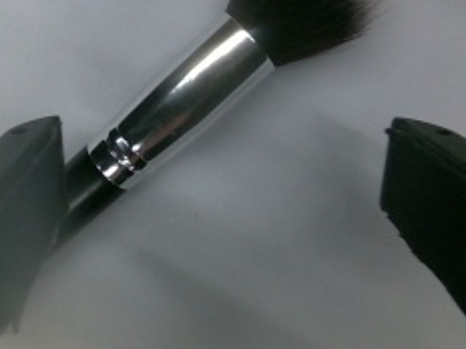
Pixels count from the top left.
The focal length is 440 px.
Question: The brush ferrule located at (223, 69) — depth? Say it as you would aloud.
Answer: eleven centimetres

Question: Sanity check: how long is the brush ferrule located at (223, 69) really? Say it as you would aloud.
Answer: five centimetres

